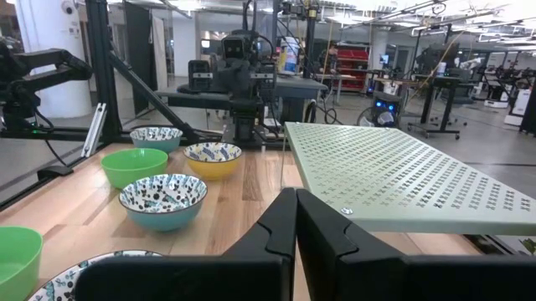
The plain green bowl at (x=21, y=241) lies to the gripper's left.
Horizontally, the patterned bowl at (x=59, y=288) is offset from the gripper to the left.
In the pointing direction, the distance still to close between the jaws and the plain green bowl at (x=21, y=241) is 6.1 inches.
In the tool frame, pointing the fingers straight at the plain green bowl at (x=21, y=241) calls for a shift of 11.5 inches to the left and 5.8 inches down.
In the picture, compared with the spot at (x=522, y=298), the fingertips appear higher.
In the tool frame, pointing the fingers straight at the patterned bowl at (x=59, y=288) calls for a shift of 7.5 inches to the left and 5.4 inches down.
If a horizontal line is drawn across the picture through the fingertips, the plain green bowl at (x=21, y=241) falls below it.
